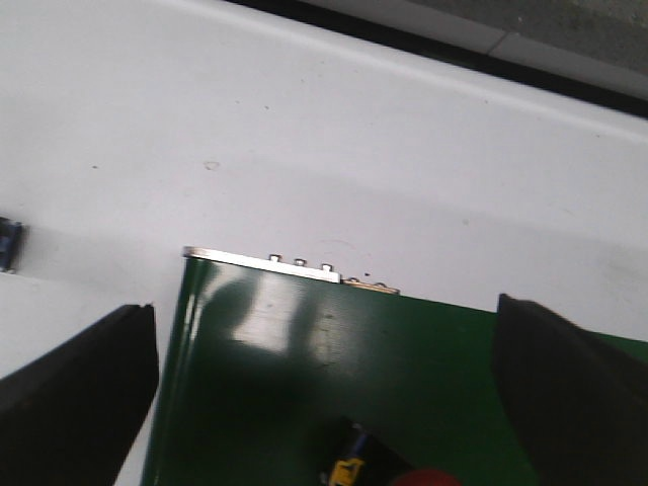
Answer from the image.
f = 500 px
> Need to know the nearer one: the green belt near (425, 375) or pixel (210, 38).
the green belt near (425, 375)
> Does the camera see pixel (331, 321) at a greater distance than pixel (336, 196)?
no
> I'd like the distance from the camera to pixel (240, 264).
around 0.247 m
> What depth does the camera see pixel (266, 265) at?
around 0.250 m
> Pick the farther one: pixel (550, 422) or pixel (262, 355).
pixel (262, 355)
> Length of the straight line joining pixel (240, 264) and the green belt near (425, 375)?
around 0.111 m
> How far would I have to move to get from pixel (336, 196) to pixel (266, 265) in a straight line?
around 0.103 m
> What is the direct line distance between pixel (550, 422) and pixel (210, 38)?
around 0.317 m
